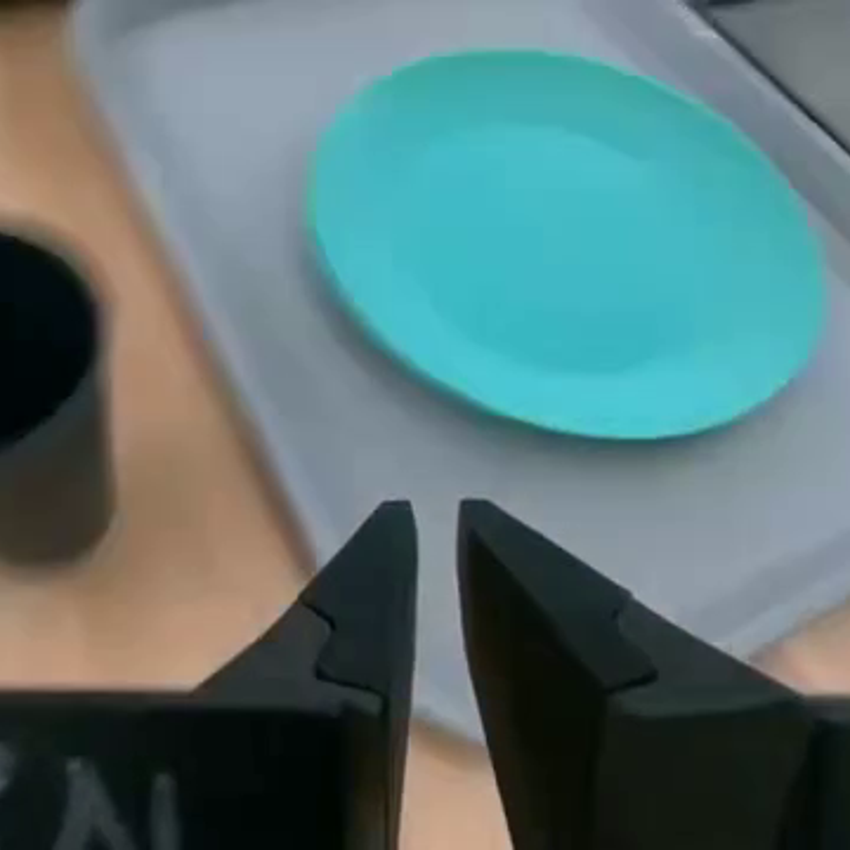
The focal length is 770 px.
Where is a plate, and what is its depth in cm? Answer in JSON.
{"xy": [567, 244], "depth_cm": 39.7}
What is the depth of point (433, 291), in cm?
36.6
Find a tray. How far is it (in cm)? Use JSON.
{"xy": [749, 520], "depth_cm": 31.9}
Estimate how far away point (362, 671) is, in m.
0.06
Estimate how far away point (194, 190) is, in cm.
38.6
